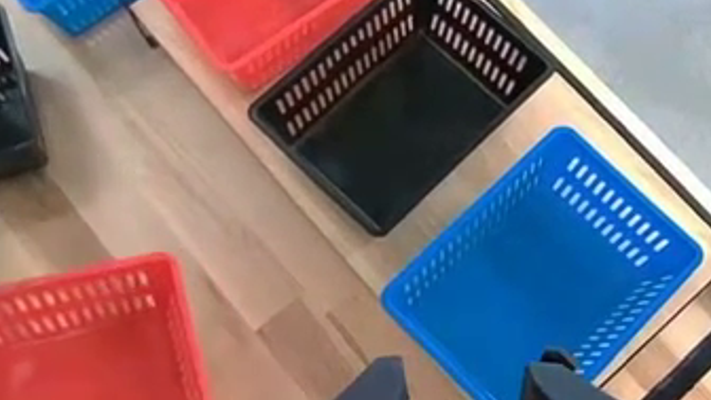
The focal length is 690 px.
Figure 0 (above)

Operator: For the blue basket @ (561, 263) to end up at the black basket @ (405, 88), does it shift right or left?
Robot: left
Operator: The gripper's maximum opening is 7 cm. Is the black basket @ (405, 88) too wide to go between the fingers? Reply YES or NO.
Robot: YES
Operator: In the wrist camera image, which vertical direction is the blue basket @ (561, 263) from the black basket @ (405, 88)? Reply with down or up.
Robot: down
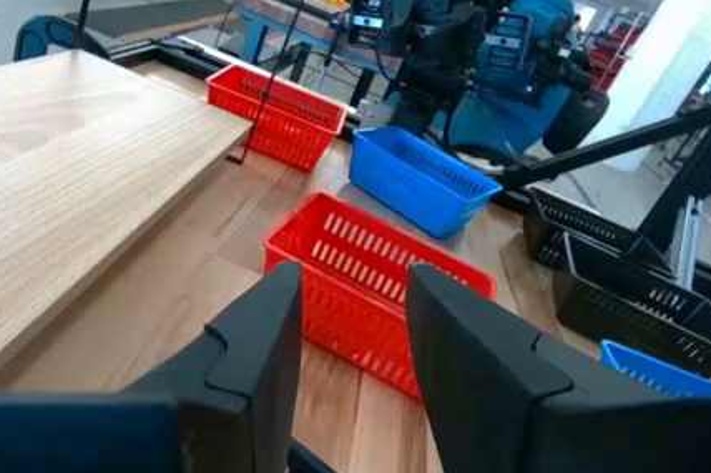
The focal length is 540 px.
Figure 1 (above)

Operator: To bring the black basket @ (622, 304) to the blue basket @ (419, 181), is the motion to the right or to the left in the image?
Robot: left
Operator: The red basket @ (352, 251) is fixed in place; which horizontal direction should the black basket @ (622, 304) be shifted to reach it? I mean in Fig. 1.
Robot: left
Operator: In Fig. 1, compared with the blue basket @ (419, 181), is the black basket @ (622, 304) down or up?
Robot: down
